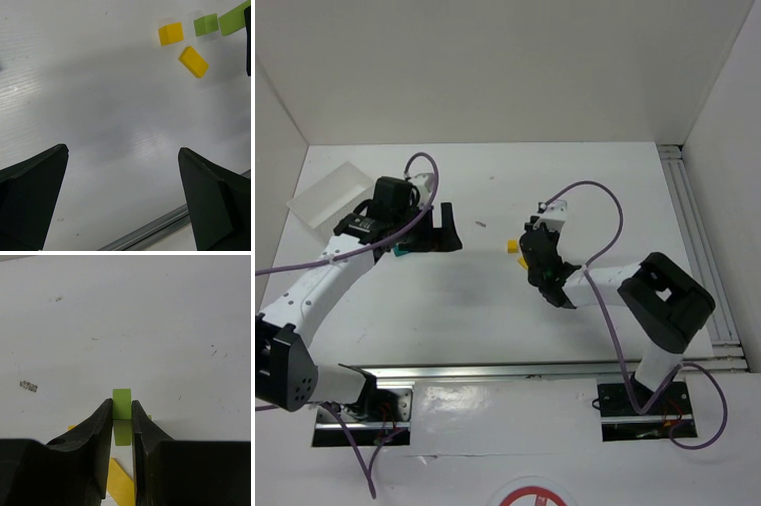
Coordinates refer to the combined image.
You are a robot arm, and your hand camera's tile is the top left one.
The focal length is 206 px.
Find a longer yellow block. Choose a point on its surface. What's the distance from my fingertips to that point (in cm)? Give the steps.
Where the fingertips would meet: pixel (121, 150), depth ~ 14.9 cm
Longer yellow block: pixel (193, 61), depth ~ 32.9 cm
Ahead = object depth - fingertip depth = 32.9 - 14.9 = 18.0 cm
Right of the fingertips ~ 10.7 cm
Down from the fingertips ~ -12.3 cm
Total distance = sqrt(ahead**2 + right**2 + down**2) = sqrt(18.0**2 + 10.7**2 + (-12.3)**2) = 24.3 cm
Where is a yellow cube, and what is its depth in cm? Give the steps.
Position in the image: (170, 34)
Opposite edges: (159, 36), (183, 31)
Size in the image = sqrt((183 - 159)**2 + (36 - 31)**2) = 25 px
Actual size ~ 3.5 cm
Depth = focal length * actual size / size in the image = 206 * 3.5 / 25 = 28.8 cm
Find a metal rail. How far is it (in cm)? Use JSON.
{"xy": [175, 218], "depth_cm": 39.2}
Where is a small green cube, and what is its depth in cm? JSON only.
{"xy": [206, 24], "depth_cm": 31.0}
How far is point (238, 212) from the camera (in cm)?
6.8
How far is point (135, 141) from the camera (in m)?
0.329
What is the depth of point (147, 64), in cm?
31.3
